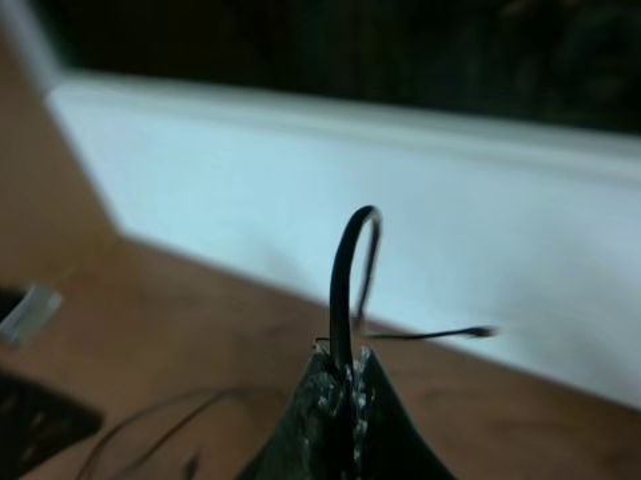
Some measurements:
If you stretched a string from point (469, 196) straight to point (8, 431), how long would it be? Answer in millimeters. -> roughly 482 millimeters
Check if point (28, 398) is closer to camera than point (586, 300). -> yep
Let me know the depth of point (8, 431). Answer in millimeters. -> roughly 290 millimeters
